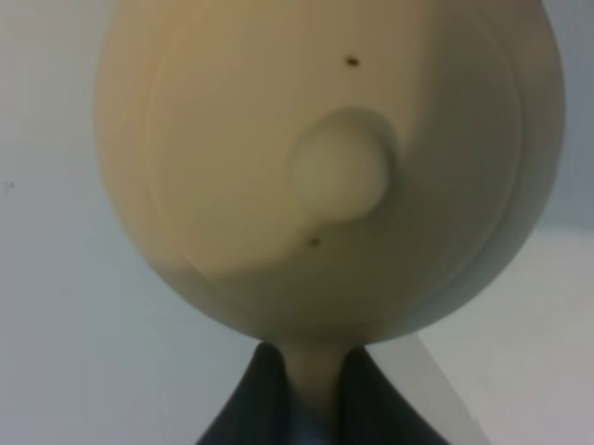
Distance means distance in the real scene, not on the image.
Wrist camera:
The vector from the point at 33,298 to the point at 22,257 has a length of 1.4 centimeters.
The vector from the point at 28,55 to the point at 15,229 has a length of 5.0 centimeters.
The vector from the point at 19,114 to the point at 83,39 has a length of 2.8 centimeters.
Comparing the point at 83,39 with the point at 33,298, the object at greater depth is the point at 33,298.
